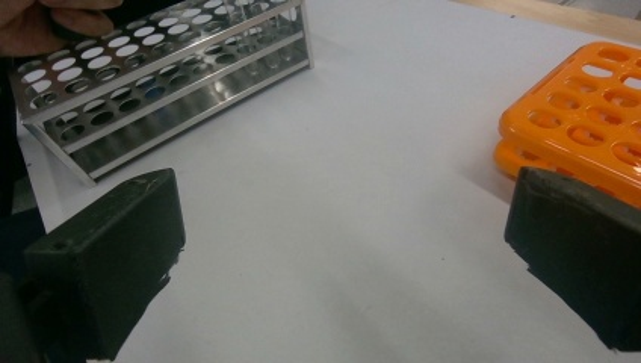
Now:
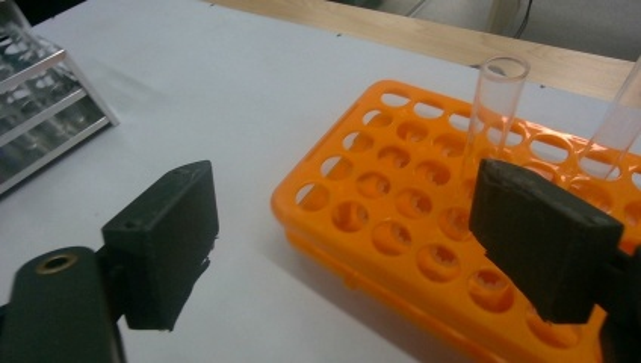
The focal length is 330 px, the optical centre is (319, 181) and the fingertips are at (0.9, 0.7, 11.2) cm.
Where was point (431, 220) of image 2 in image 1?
out of view
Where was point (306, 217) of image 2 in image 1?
[541, 131]
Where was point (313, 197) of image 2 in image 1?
[544, 120]
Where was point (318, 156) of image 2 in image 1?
[543, 91]
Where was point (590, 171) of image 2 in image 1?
out of view
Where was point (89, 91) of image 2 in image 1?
[305, 34]
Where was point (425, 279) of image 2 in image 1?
out of view
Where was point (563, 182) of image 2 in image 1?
out of view
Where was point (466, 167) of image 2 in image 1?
out of view
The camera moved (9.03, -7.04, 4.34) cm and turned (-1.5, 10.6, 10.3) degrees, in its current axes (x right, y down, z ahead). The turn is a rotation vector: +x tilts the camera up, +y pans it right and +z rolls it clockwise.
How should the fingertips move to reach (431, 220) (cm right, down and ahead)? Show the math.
In image 1: out of view, so can't triangulate
Depth: about 15.4 cm
Right of the camera = (x - centre x) * depth / focal length = (431 - 319) * 15.4 / 330 = 5.2 cm
Down from the camera = (y - centre y) * depth / focal length = (220 - 181) * 15.4 / 330 = 1.8 cm
From the fingertips = (right, down, depth) - fingertips = (5.2, 1.8, 15.4) - (0.9, 0.7, 11.2) = (4.3, 1.1, 4.2) cm
Between the fingers? no
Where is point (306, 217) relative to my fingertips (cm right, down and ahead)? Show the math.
In image 1: (541, 131)
Lens distortion: small
Corrected for the turn = (541, 131) rotated by (1.5, -10.6, -10.3) degrees = (451, 97)
Shift in x = 451 - 306 = 145 px
Pixels from centre = 451 - 319 = 132 px
Depth = (focal length * move right - pixels from centre * move ahead) / shift = (330 * 9.03 - 132 * 4.34) / 145 = (2979.9 - 572.88) / 145 = 2407.02 / 145 = 16.6 cm
Right of the camera = (x - centre x) * depth / focal length = (306 - 319) * 16.6 / 330 = -0.7 cm
Down from the camera = (y - centre y) * depth / focal length = (217 - 181) * 16.6 / 330 = 1.8 cm
From the fingertips = (right, down, depth) - fingertips = (-0.7, 1.8, 16.6) - (0.9, 0.7, 11.2) = (-1.6, 1.1, 5.4) cm
Between the fingers? no
